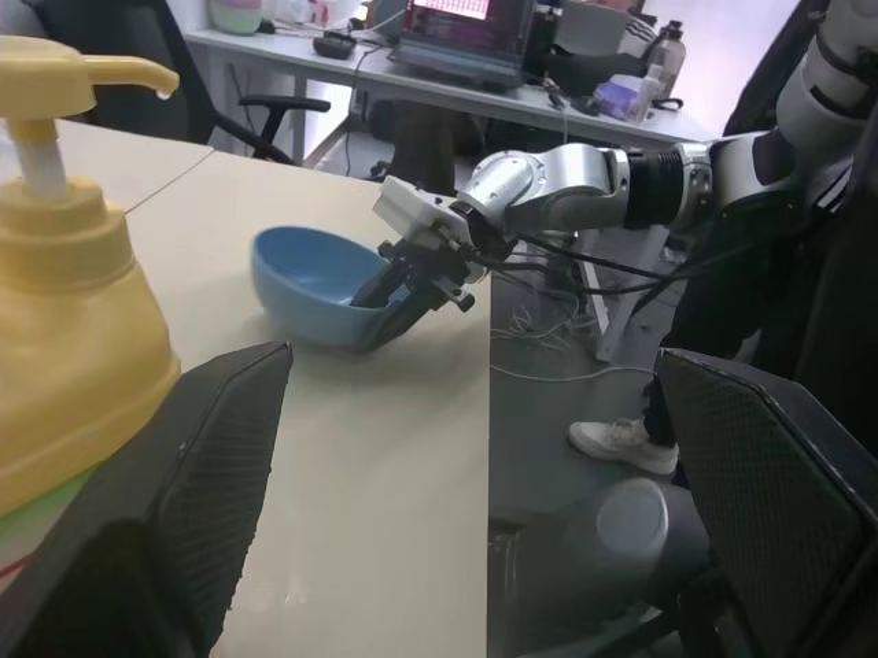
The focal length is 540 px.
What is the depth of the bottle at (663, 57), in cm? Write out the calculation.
True size ≈ 10.8 cm
Edges: (648, 52), (682, 64)
Apparent size = √((682 − 648)² + (64 − 52)²) = 36 px
Distance from the camera = focal length × true size ÷ apparent size = 540 × 10.8 ÷ 36 = 162.0 cm
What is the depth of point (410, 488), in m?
0.323
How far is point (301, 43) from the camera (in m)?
1.422
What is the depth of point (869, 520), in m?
0.056
